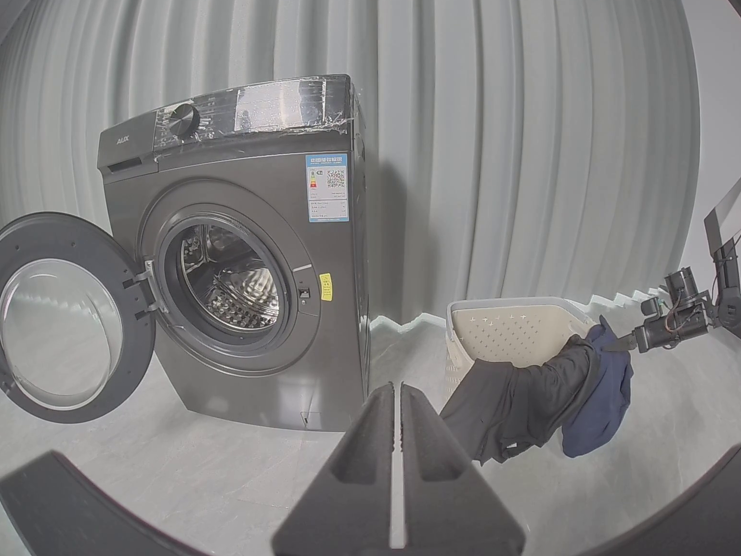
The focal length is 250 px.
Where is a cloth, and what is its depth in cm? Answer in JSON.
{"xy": [502, 410], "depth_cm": 41.0}
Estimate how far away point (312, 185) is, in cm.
38.9
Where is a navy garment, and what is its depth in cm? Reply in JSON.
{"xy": [599, 418], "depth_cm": 41.4}
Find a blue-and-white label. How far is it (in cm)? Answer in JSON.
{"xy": [326, 171], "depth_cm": 38.3}
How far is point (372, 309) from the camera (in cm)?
108.9
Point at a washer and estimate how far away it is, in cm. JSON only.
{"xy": [233, 202], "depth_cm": 39.8}
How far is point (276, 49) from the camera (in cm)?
74.7
